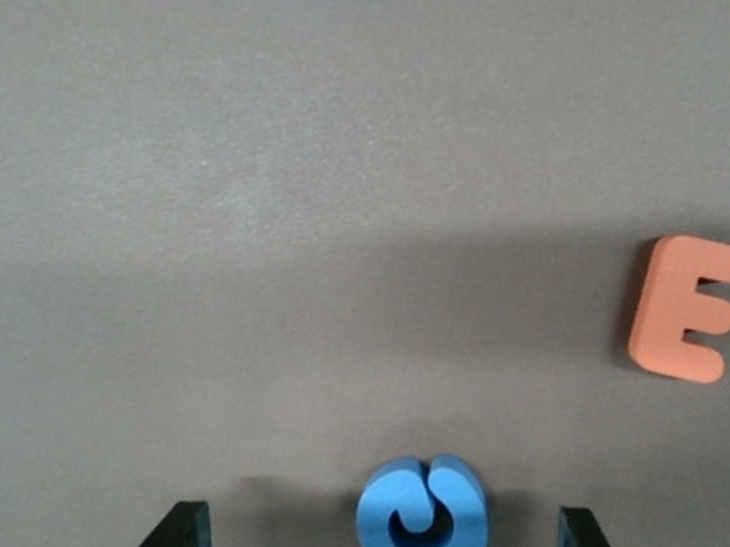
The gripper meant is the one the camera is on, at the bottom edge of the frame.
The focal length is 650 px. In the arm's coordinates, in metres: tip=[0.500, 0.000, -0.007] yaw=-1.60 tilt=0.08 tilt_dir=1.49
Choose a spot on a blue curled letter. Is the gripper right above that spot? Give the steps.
Blue curled letter: pixel (423, 520)
Spot straight below the gripper: (384, 543)
Error right in the image: about 0.011 m
Error up in the image: about 0.009 m
Image right, in the arm's axes = (cos(yaw), sin(yaw)) = (cos(-1.60), sin(-1.60)) = (-0.029, -1.000)
Image up, in the arm's axes = (-sin(yaw), cos(yaw)) = (1.000, -0.029)
Move = error right * image right + error up * image up = 0.011 * (-0.029, -1.000) + 0.009 * (1.000, -0.029) = (0.009, -0.011) m
Goal = tip + move = (0.500, 0.000) + (0.009, -0.011) = (0.509, -0.011) m
Length of the move = sqrt(0.009^2 + (-0.011)^2) = 0.014 m
Lined up (within 0.02 m)? 0.014 < 0.02, so yes
